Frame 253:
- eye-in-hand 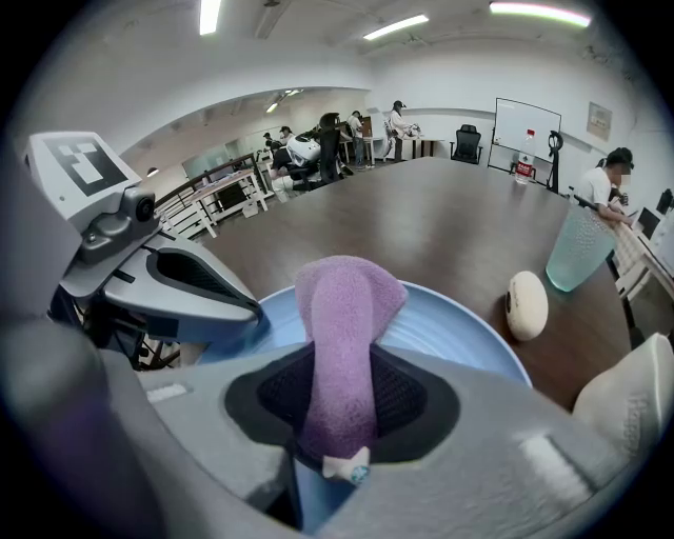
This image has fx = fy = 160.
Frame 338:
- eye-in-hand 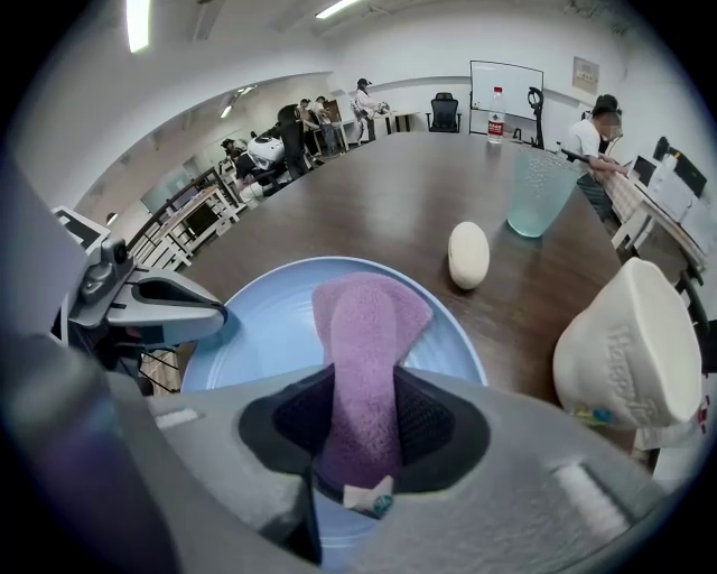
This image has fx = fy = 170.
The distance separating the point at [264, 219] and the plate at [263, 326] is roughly 31 cm.
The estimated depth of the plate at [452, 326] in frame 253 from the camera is 10 cm.
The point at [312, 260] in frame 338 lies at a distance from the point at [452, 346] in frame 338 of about 14 cm.
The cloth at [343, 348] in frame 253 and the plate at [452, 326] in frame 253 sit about 8 cm from each other.
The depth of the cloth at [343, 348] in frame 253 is 9 cm.
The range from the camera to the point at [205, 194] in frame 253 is 175 cm.
